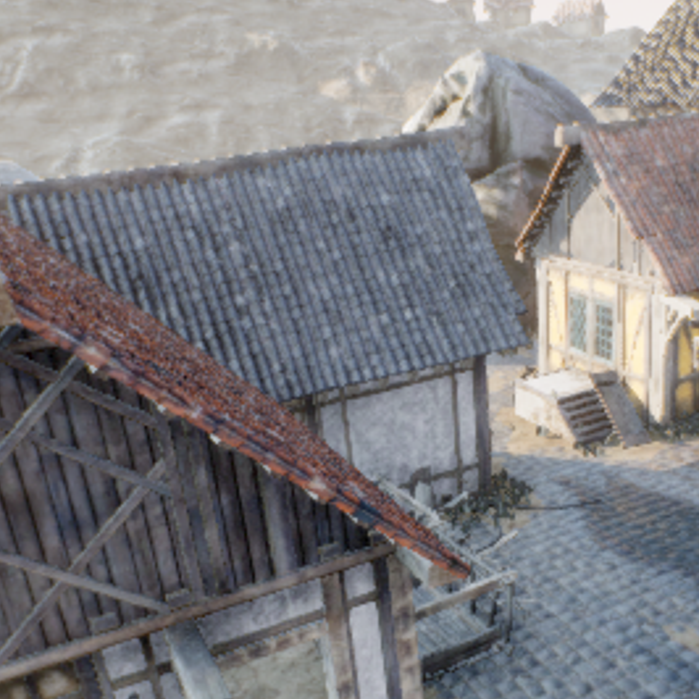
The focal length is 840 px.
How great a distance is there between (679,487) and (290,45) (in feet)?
248

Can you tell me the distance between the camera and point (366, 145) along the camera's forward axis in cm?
1413

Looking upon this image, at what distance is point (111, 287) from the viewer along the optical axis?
39.7 ft

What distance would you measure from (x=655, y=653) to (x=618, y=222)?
9.18 meters

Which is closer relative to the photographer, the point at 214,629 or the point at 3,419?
the point at 3,419

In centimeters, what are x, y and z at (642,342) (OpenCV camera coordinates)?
(586, -8, 1648)

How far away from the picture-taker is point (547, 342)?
19.5m

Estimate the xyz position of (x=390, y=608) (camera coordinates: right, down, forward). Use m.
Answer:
(0.41, 2.52, 7.87)

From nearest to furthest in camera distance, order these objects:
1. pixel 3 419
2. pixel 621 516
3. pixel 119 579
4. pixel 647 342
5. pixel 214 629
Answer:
pixel 3 419 < pixel 119 579 < pixel 214 629 < pixel 621 516 < pixel 647 342

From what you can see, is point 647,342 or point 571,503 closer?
point 571,503

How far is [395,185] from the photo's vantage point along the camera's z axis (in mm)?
13990

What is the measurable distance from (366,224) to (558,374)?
275 inches

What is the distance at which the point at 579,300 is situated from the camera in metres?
18.2

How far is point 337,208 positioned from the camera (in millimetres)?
13492

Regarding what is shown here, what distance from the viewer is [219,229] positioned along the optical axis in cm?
1285

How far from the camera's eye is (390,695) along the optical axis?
810 cm

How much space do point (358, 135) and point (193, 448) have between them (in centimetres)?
6356

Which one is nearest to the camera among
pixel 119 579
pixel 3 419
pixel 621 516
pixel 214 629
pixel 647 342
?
pixel 3 419

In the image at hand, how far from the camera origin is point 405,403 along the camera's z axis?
44.9ft

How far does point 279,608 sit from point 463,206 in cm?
852

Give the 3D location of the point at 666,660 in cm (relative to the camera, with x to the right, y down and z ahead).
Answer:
(396, 389, 985)

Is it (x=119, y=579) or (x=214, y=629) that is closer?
(x=119, y=579)

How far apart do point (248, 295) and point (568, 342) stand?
29.5 ft
